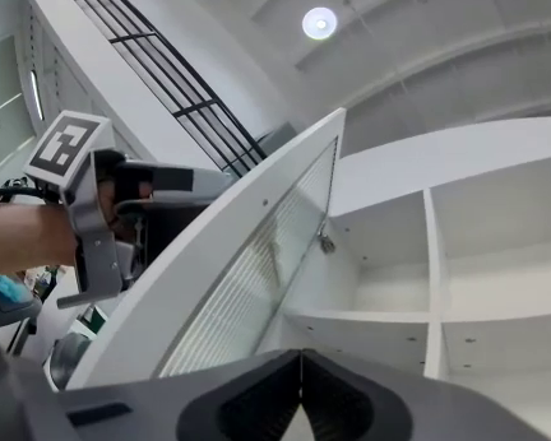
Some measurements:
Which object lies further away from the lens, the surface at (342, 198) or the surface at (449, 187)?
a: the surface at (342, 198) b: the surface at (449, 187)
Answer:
a: the surface at (342, 198)
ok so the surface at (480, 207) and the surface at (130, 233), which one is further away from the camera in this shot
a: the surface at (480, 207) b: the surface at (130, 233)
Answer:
a: the surface at (480, 207)
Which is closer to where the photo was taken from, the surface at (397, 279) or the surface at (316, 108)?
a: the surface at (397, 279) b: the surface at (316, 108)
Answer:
a: the surface at (397, 279)
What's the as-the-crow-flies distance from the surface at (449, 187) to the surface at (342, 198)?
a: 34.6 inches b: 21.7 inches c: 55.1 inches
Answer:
a: 34.6 inches
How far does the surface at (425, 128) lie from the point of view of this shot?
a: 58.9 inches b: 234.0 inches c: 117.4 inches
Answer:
c: 117.4 inches
